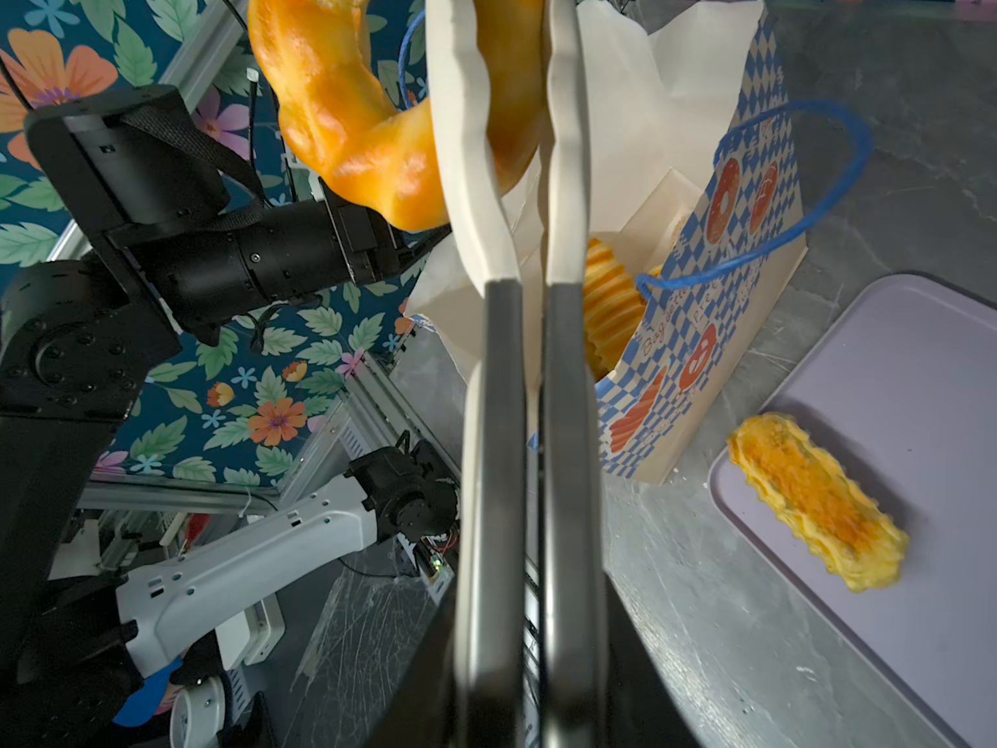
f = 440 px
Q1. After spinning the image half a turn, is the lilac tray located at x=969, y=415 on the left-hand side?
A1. Yes.

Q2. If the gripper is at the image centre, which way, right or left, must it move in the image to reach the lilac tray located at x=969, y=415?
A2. Right.

